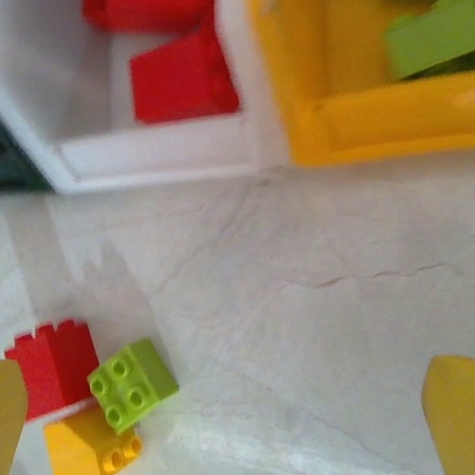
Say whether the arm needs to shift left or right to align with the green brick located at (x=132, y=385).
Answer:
Left
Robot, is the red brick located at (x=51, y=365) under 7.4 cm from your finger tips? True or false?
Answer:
False
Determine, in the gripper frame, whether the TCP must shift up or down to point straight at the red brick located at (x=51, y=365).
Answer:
Down
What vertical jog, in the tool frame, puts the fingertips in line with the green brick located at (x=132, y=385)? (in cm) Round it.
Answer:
Down: 10 cm
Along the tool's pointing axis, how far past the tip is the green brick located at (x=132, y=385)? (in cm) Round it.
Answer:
Approx. 9 cm
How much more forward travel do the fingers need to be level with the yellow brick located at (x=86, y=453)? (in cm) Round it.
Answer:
Approx. 7 cm
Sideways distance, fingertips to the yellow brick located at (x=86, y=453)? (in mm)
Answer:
Left: 62 mm
